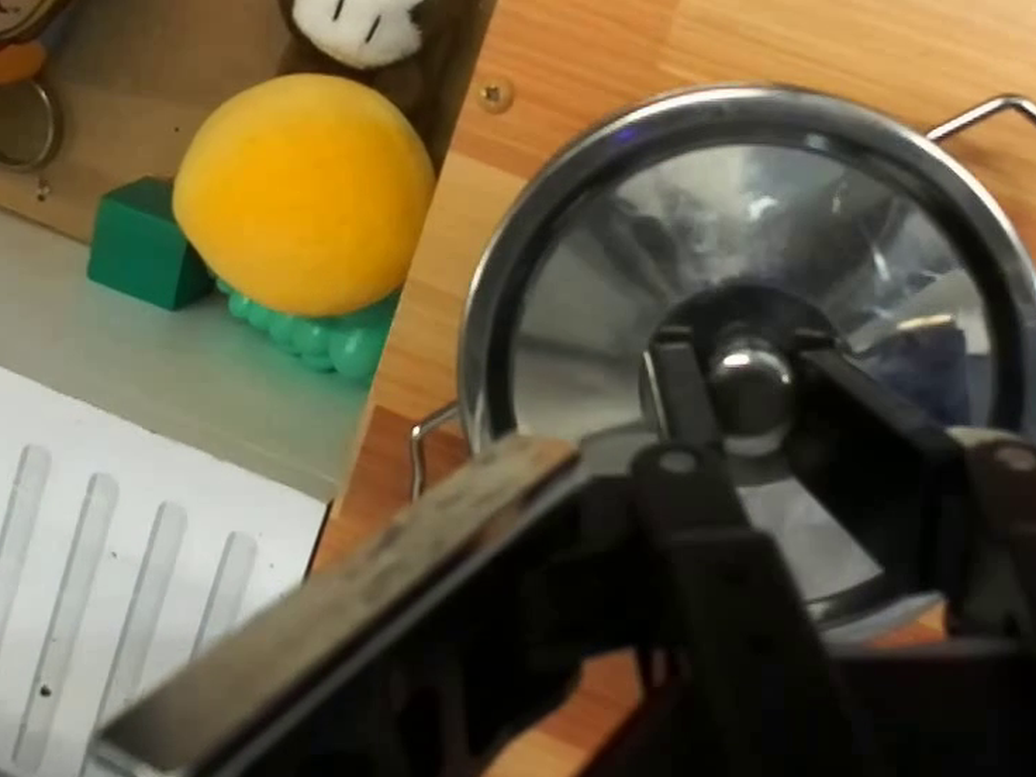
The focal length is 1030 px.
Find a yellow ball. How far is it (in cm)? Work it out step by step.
Pixel: (306, 176)
Edges: (263, 304), (342, 79)
Span in the image = √((342 - 263)² + (304 - 79)²) = 238 px
Actual span ≈ 6.3 cm
Distance = focal length × actual span / span in the image = 1030 × 6.3 / 238 = 27.3 cm
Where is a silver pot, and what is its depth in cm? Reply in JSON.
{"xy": [750, 214], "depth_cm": 17.5}
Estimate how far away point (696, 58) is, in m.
0.217
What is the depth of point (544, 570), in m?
0.112
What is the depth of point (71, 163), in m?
0.350
